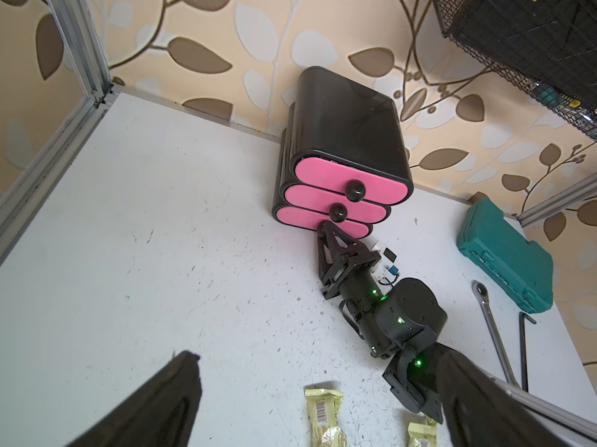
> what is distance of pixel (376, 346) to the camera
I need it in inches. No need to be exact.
about 13 in
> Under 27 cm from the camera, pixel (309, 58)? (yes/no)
no
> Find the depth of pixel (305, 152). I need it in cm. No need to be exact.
about 34 cm
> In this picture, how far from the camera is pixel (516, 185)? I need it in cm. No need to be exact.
about 66 cm
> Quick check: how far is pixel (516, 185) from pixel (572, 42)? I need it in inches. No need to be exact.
about 21 in
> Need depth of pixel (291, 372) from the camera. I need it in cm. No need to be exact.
about 36 cm
